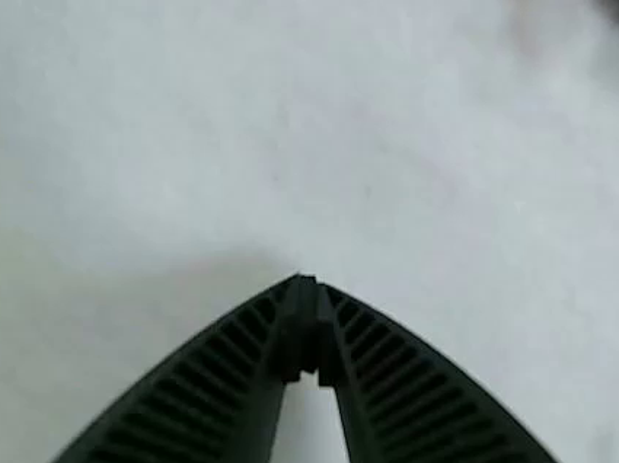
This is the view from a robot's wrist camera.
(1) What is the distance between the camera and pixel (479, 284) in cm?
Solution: It's about 13.4 centimeters away.
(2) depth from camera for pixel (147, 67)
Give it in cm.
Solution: The camera is 14.6 centimeters from pixel (147, 67).
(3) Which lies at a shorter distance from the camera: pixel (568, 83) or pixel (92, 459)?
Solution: Pixel (92, 459) sits closer.
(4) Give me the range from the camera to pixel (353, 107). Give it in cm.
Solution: It's roughly 14.0 centimeters from the lens.
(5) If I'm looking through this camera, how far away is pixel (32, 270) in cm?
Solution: Close to 14.6 centimeters.
